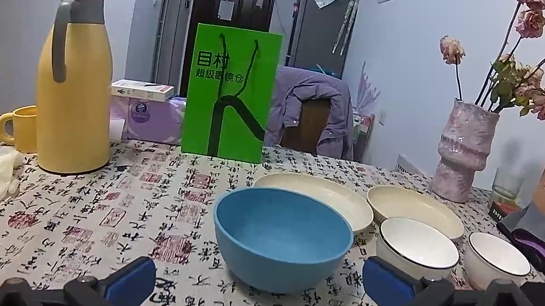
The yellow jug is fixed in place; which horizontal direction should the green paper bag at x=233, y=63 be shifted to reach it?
Left.
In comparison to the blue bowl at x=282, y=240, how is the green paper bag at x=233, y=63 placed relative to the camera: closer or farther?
Farther.
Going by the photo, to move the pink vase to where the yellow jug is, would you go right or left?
Left.
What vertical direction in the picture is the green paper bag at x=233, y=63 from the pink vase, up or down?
Up.
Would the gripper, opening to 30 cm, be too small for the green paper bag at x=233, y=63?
No.
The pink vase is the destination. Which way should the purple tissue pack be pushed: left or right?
Right.
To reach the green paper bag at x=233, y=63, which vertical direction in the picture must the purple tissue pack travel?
Up.
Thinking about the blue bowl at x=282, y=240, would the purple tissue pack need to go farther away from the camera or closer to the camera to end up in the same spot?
Closer.
